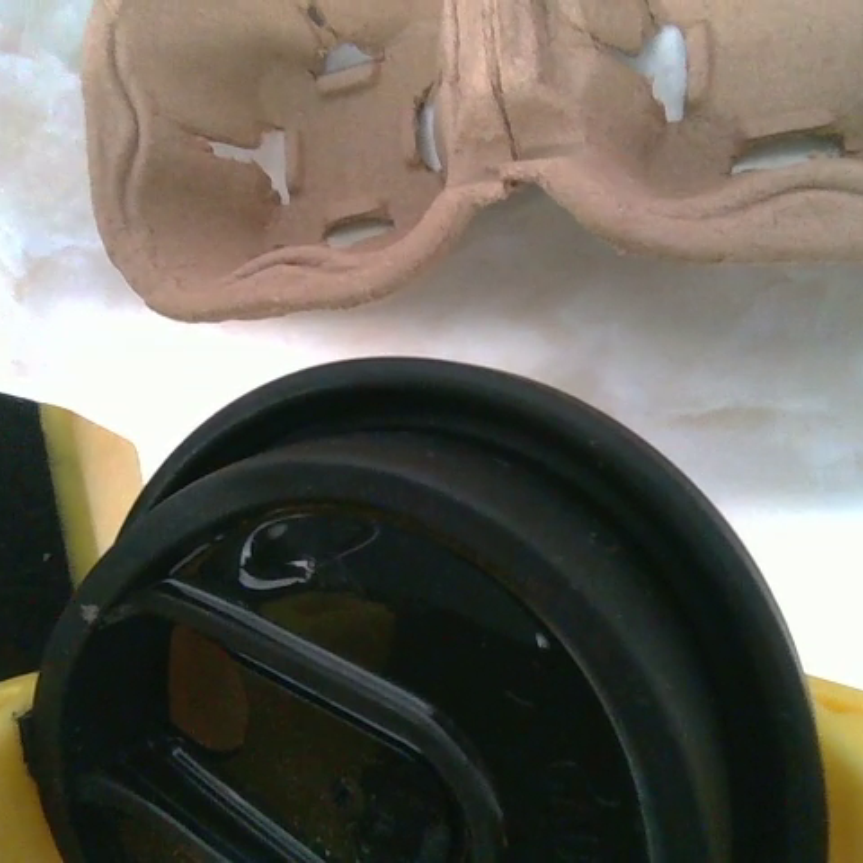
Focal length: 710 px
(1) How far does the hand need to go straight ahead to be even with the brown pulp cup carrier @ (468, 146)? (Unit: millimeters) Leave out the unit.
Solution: 90
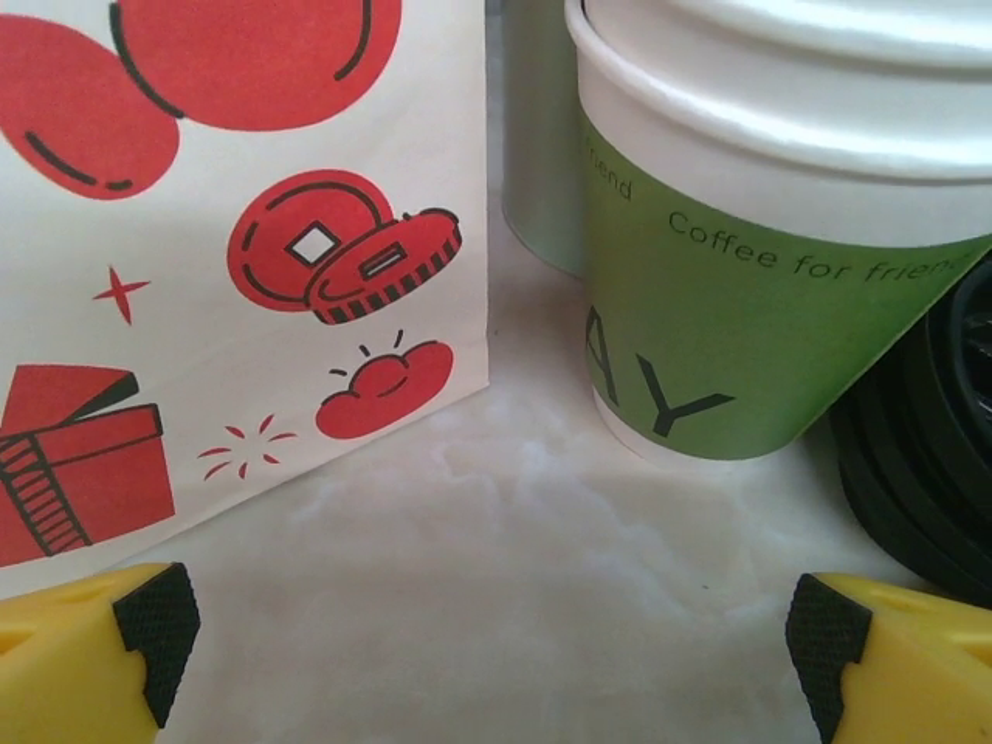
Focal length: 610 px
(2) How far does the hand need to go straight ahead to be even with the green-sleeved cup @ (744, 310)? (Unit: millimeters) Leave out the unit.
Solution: 35
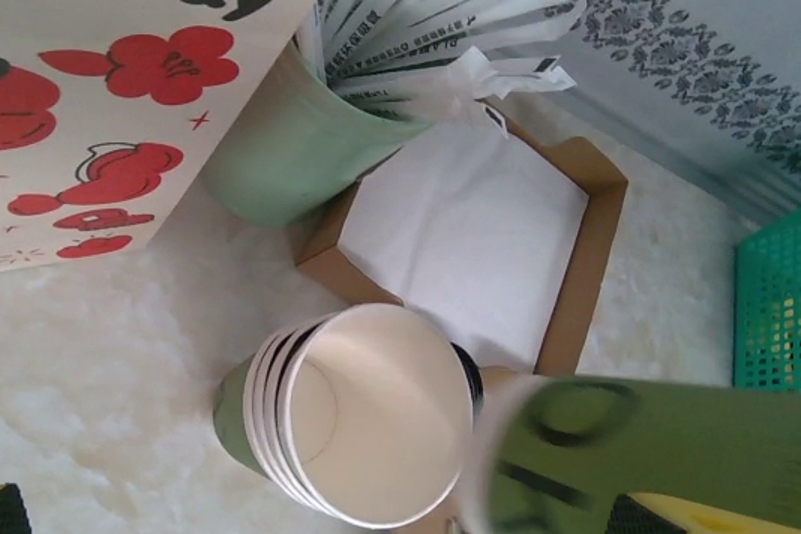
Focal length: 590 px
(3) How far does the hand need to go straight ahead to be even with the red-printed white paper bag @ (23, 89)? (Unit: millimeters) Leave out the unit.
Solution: 102
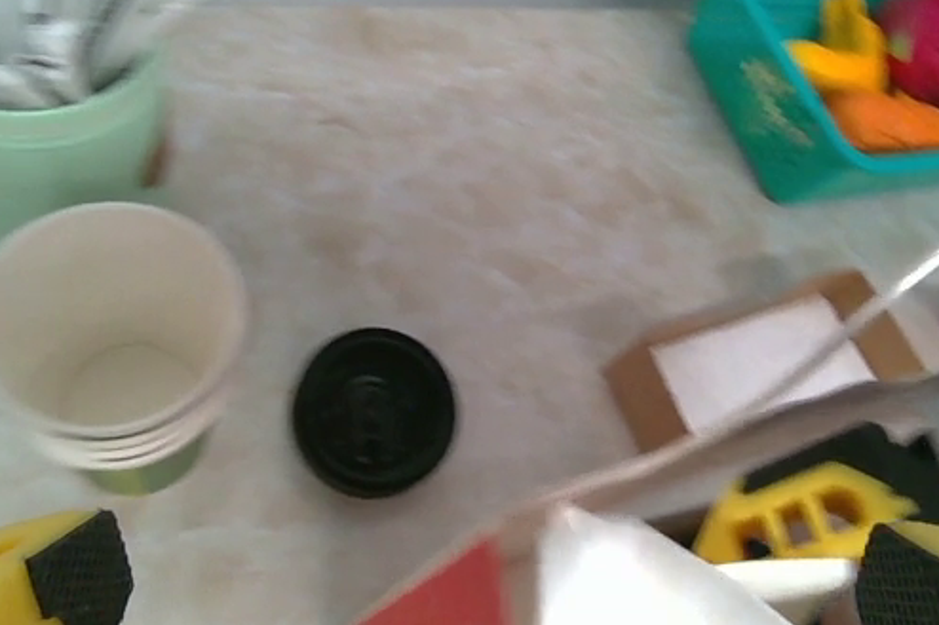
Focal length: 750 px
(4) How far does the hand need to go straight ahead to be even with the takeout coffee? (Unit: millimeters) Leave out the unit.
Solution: 270
